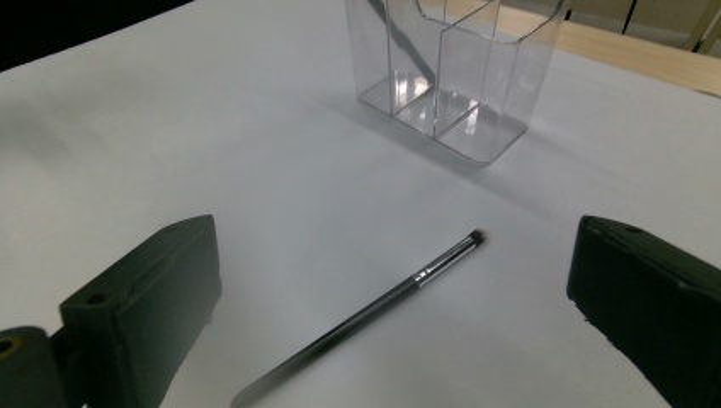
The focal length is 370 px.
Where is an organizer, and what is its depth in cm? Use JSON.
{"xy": [451, 55], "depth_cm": 20.6}
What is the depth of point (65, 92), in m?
0.36
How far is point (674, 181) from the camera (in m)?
0.22
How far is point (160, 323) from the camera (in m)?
0.06
